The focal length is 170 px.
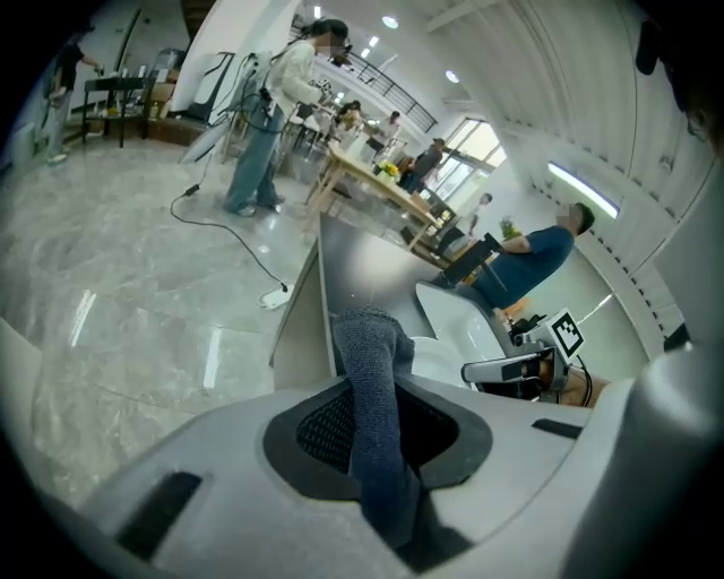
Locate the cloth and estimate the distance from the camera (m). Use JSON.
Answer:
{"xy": [375, 385], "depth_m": 0.076}

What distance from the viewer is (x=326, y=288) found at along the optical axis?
0.624 ft

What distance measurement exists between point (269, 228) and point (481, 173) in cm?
602.1

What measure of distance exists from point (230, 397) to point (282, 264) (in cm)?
88.0

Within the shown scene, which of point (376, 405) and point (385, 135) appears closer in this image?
point (376, 405)

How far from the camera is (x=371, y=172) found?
1.40 meters

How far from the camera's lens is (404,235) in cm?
322.0

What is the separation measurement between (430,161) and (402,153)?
15.100 feet

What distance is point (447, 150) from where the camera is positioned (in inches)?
194.14

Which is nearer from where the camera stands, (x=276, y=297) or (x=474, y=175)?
(x=276, y=297)

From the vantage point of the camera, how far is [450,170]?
4.95 m

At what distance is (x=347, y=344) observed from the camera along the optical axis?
0.265 ft

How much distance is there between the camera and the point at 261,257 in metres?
1.07

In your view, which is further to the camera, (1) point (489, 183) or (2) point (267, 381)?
(1) point (489, 183)

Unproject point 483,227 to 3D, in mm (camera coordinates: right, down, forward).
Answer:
(2959, -1586, 3754)

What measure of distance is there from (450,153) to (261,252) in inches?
278.40

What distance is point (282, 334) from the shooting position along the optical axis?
1.601 feet

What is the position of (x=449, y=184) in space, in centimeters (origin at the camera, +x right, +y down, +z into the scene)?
(281.2, -361.3, 502.1)
